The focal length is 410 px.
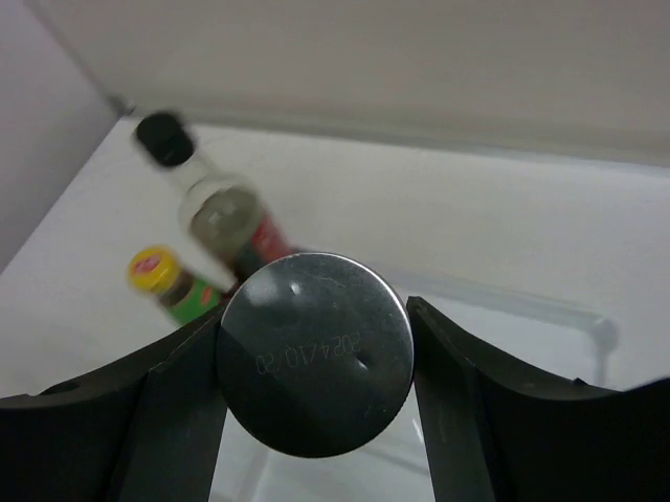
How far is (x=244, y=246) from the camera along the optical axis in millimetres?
325

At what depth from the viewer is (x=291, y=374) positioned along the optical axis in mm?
114

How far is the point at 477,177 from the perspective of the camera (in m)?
0.49

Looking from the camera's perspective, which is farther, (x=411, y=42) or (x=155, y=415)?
(x=411, y=42)

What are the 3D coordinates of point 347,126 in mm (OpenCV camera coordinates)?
(14, -178, 568)

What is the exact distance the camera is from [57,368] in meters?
0.47

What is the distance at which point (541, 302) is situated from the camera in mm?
399

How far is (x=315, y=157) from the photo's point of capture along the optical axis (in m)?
0.56

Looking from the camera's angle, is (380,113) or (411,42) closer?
(411,42)

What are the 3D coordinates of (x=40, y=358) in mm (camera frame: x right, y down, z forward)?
(-355, 124, 486)

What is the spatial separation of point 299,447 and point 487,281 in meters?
0.35

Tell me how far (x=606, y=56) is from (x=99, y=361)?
608mm

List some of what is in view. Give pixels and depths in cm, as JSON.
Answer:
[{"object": "round metal-bottomed container", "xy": [314, 356], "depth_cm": 11.4}]

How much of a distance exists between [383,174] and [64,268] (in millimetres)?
447

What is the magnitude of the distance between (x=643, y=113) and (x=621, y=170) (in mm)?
69

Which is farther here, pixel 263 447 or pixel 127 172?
pixel 127 172

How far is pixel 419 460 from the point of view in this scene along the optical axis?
35.2cm

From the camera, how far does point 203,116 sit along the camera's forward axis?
654 millimetres
